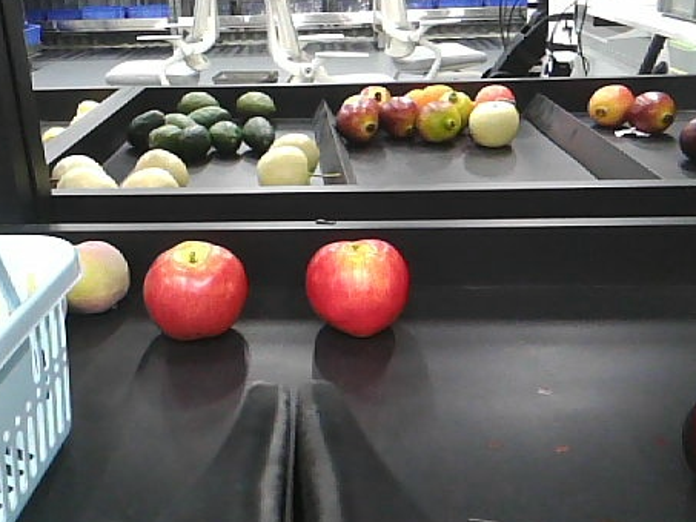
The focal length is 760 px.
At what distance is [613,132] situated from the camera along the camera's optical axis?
145.3 centimetres

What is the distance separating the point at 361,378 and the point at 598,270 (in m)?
0.32

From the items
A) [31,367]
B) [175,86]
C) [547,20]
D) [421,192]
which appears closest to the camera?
[31,367]

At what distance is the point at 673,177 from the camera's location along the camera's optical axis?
118.9 cm

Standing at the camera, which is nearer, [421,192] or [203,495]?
[203,495]

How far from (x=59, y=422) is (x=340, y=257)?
29.2 cm

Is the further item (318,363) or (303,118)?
(303,118)

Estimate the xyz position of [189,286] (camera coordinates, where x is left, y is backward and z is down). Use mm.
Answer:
(145, -684, 23)

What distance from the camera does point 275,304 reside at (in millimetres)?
804

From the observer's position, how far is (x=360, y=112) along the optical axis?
1365 millimetres

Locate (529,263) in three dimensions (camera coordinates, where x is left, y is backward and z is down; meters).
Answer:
(-0.193, -0.835, 0.002)

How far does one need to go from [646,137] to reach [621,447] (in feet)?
3.15

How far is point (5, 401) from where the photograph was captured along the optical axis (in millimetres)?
450

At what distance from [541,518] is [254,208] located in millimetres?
528

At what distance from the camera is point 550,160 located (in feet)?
4.24

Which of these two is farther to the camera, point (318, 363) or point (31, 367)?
point (318, 363)

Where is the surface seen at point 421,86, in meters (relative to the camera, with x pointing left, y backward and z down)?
(-0.150, -1.578, -0.360)

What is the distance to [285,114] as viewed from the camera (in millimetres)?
1597

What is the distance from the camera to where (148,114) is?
1339 mm

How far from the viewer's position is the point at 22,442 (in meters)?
0.48

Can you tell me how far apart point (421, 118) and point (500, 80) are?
0.950ft

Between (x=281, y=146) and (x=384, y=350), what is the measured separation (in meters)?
0.46

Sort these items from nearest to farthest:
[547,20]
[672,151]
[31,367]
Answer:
[31,367]
[672,151]
[547,20]
